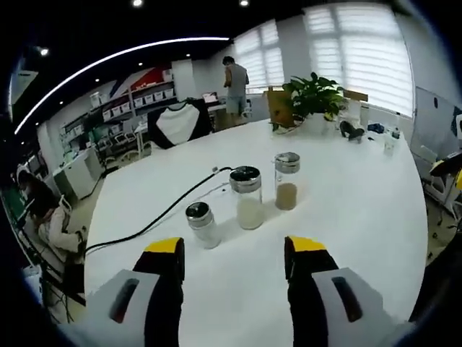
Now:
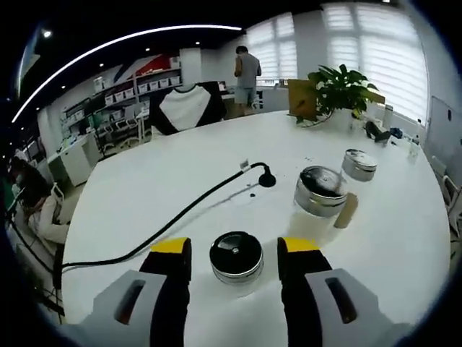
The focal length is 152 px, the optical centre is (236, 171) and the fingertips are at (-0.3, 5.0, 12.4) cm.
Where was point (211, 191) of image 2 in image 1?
[193, 189]
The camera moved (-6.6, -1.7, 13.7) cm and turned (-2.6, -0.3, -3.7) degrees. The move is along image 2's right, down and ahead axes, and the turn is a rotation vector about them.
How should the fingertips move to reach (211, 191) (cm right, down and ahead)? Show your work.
Same point in image 1: (193, 189)
Lens distortion: too large to triangulate
Depth by eye ~ 25.2 cm
Right of the camera = (x - centre x) * depth / focal length = (211 - 236) * 25.2 / 152 = -4.1 cm
Down from the camera = (y - centre y) * depth / focal length = (191 - 171) * 25.2 / 152 = 3.3 cm
From the fingertips = (right, down, depth) - fingertips = (-4.1, 3.3, 25.2) - (-0.3, 5.0, 12.4) = (-3.8, -1.7, 12.8) cm
Would the fingertips close on that exact spot? no
